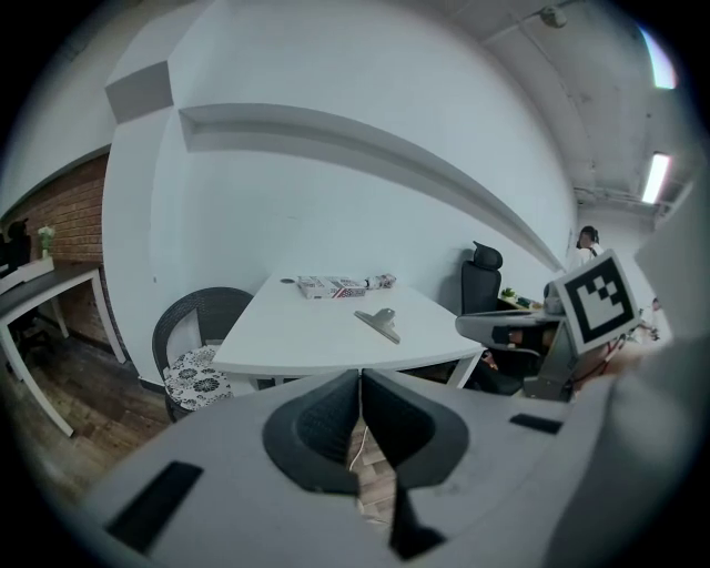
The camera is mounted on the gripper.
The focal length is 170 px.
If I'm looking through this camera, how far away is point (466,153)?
I'd say 28 in.
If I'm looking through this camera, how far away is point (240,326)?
I'd say 14 in.
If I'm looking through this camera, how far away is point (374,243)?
I'd say 35 in.
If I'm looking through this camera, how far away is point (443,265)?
I'd say 42 in.
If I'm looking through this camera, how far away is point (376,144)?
I'd say 27 in.
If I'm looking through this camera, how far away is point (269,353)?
I'd say 12 in.
